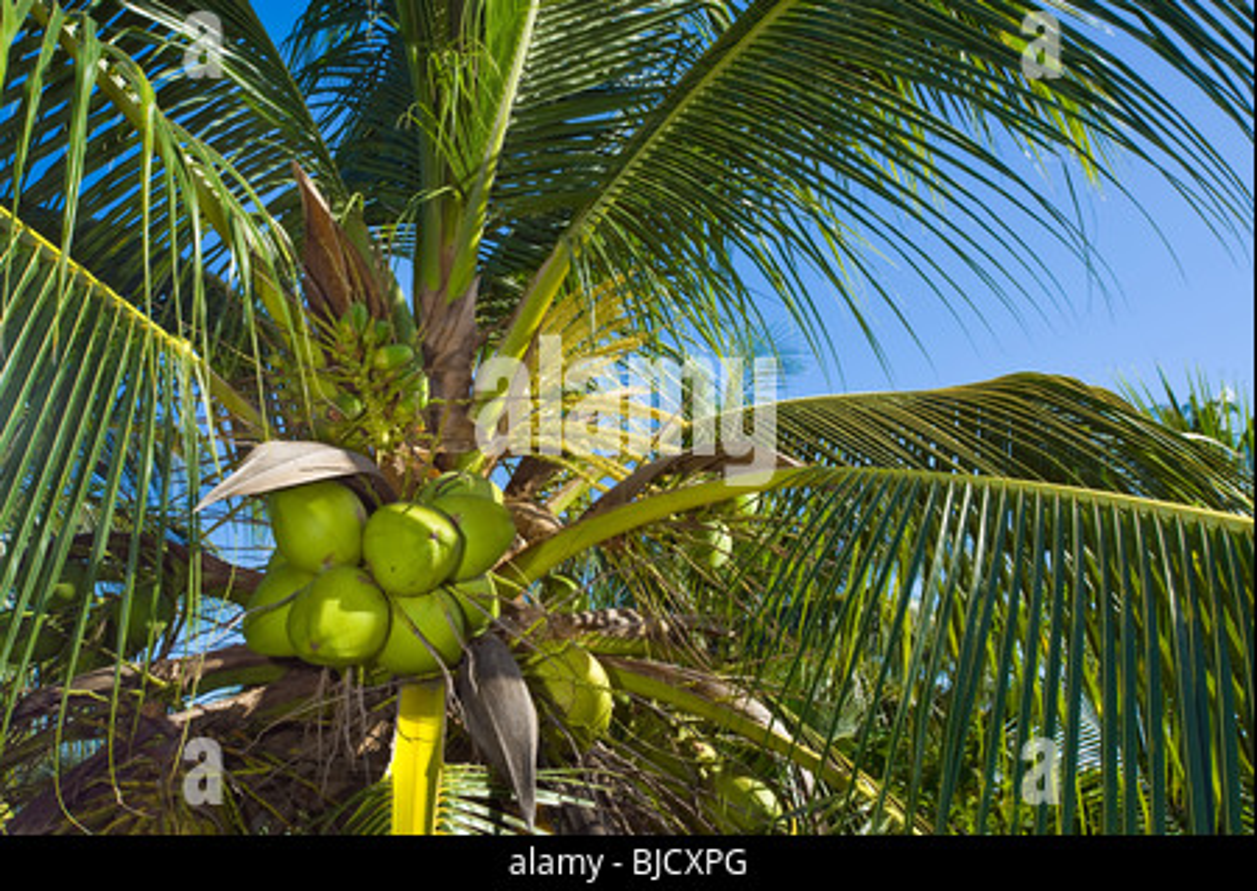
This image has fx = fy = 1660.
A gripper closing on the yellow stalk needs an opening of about 0.3 feet.
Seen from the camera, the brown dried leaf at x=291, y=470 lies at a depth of 11.4 feet.
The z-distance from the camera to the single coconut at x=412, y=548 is 11.8 feet.
